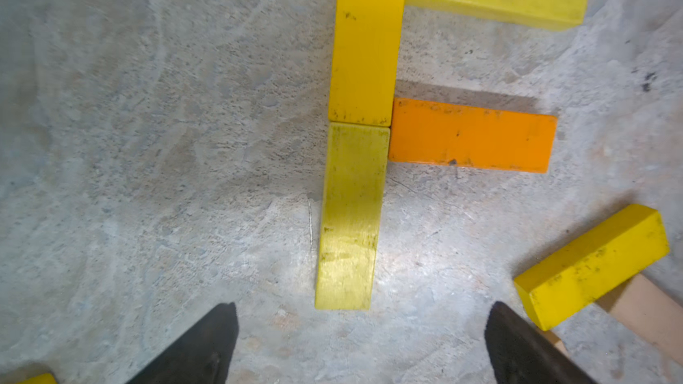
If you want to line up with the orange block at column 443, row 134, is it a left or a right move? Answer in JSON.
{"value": "right"}

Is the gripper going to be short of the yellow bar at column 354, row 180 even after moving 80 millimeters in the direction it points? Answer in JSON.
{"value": false}

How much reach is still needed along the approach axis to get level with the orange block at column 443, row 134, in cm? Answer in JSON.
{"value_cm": 5.8}

